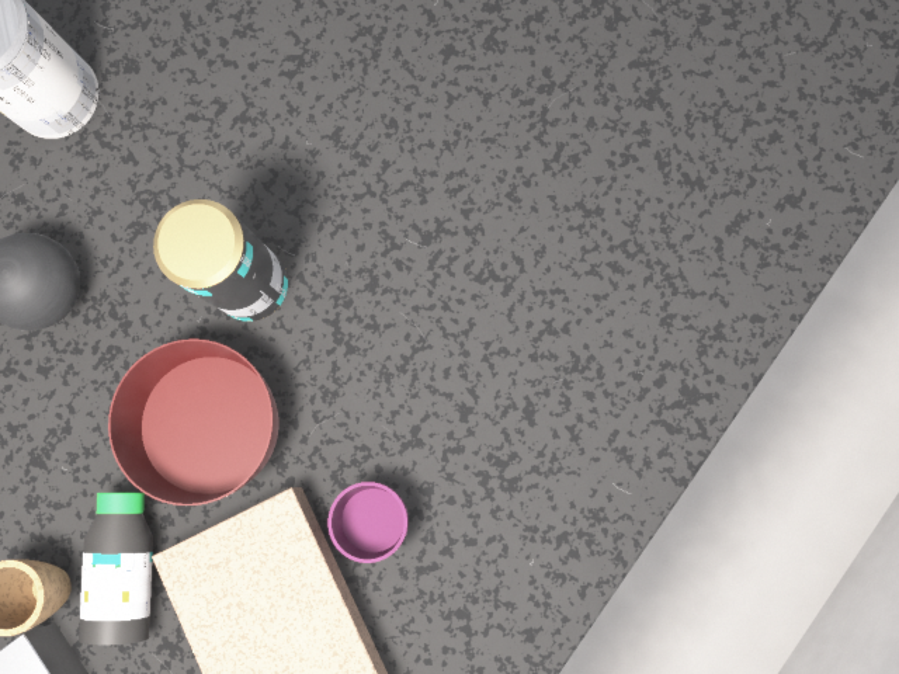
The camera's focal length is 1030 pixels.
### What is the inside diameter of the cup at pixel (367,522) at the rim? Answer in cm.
4.7

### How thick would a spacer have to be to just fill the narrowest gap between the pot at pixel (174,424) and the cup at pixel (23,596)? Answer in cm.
7.8

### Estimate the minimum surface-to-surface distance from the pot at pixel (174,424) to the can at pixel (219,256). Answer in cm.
2.2

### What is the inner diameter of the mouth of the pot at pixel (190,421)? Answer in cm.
10.6

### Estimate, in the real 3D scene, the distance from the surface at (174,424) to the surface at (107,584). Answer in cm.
11.5

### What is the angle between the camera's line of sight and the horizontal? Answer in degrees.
82

